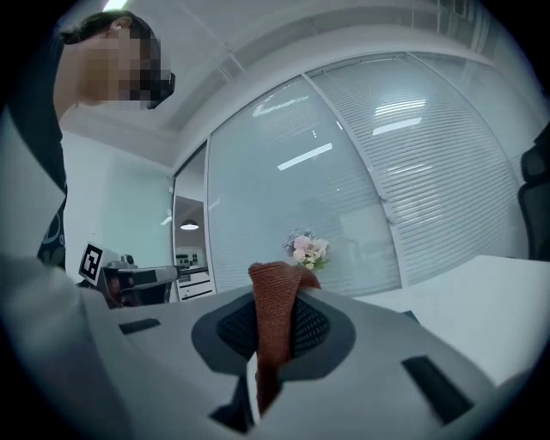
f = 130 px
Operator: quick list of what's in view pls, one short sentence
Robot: A gripper, a reddish-brown cloth, a bunch of flowers, a person, a black-and-white marker, glass partitions with blinds, a white tabletop and part of a dark chair.
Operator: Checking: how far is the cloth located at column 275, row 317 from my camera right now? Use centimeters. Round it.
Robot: 7 centimetres
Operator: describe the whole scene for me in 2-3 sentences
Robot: This is a fisheye view of an indoor, office-like room with frosted glass partitions, blinds and ceiling lights. A gripper in the foreground has a reddish-brown fabric piece at its jaws, with pale flowers beyond it. A person leans in at the left, and a white surface extends to the right.
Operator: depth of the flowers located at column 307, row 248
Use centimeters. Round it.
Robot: 43 centimetres
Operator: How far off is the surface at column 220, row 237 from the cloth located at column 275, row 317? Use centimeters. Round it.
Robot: 91 centimetres
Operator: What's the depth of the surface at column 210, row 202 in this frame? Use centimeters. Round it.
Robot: 100 centimetres
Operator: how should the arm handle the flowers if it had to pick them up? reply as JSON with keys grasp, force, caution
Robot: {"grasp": "close around the stems or base below the blooms, if reachable", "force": "light", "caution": "free the jaws first and avoid crushing the petals"}
